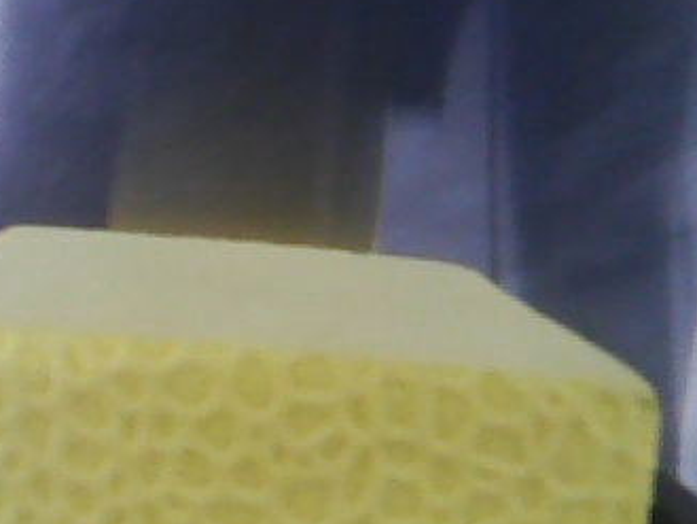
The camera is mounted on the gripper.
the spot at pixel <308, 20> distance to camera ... 7.0 inches
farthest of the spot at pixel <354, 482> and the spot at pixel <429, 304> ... The spot at pixel <429, 304>
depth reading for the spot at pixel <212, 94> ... 7.0 inches
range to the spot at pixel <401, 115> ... 7.1 inches
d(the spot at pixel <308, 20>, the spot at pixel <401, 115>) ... 0.9 inches
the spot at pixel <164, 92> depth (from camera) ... 7.0 inches
